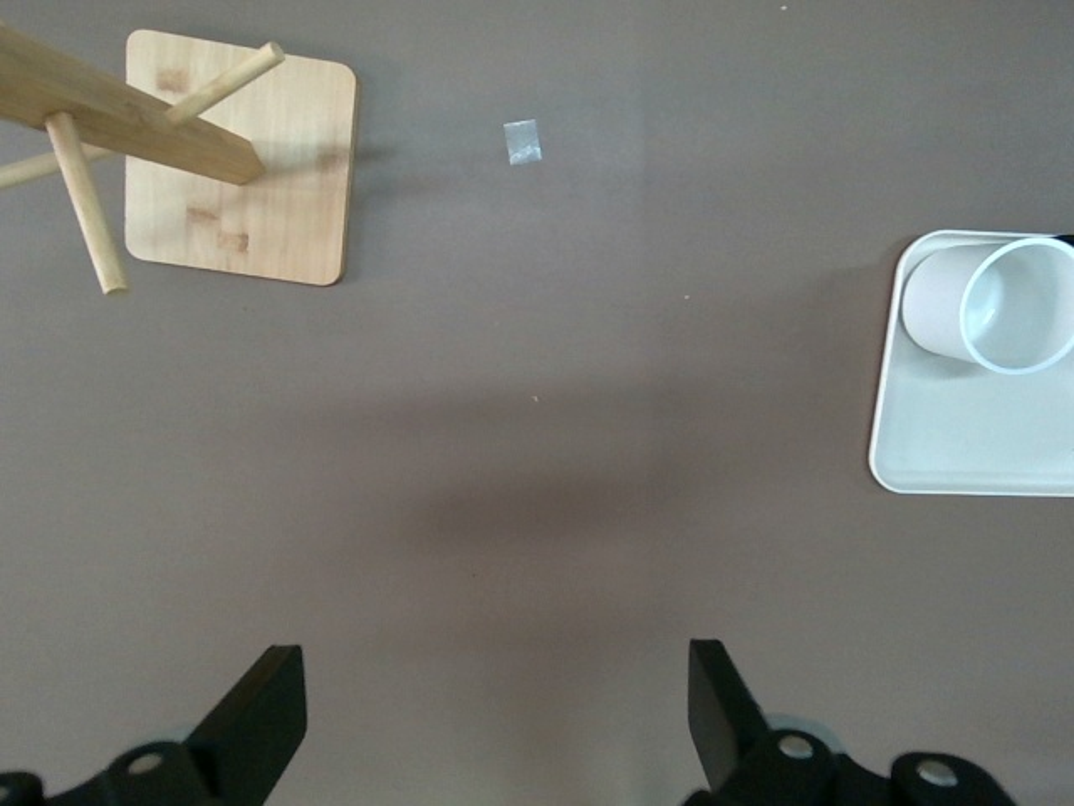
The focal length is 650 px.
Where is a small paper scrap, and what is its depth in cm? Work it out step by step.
Position in the image: (524, 143)
Edge pixels: (519, 122), (526, 163)
Apparent size = √((526 - 519)² + (163 - 122)²) = 42 px
True size ≈ 3.0 cm
Distance = focal length × true size / apparent size = 650 × 3.0 / 42 = 46.4 cm
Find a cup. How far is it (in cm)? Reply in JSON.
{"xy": [994, 303], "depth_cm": 53.4}
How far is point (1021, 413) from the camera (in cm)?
55.5
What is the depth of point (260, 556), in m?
0.549
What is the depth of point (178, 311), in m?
0.503
